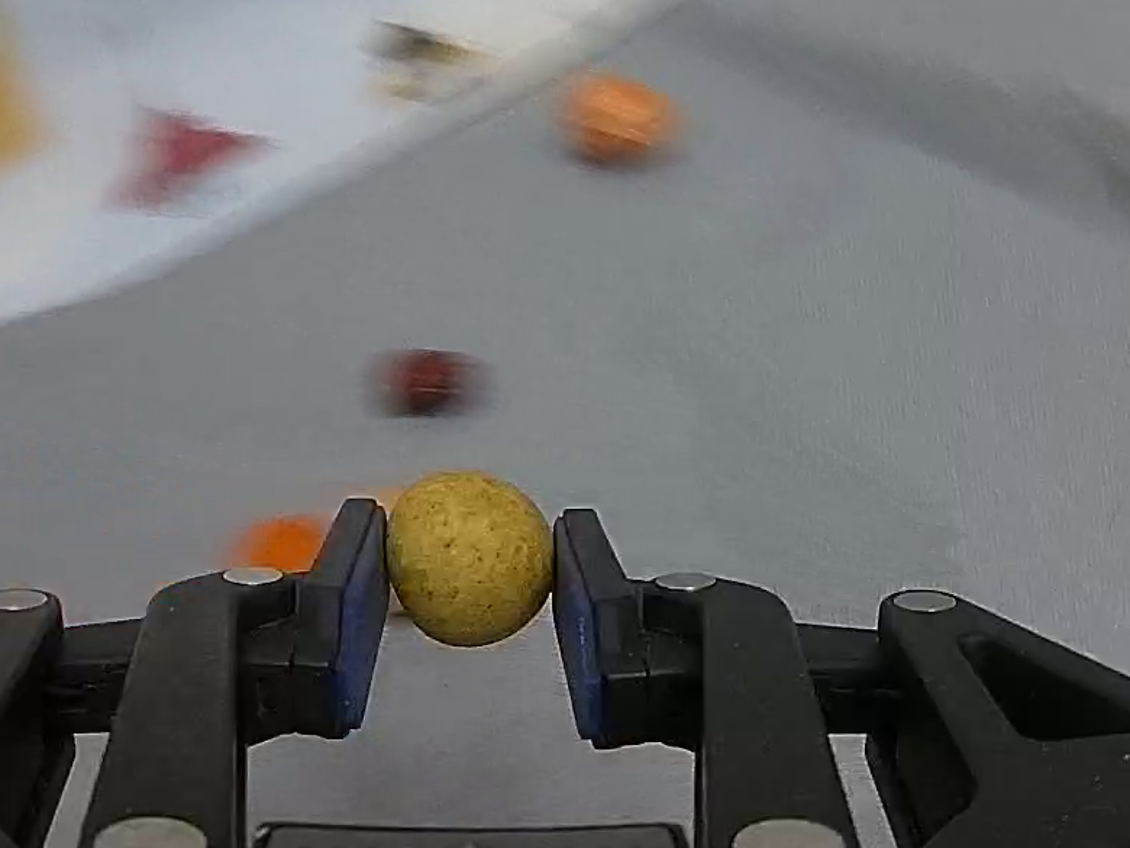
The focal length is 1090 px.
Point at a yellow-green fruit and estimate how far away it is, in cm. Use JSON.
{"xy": [470, 558], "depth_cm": 12.4}
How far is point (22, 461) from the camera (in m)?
0.427
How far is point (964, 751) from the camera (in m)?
0.067
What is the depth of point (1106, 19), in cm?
40.5
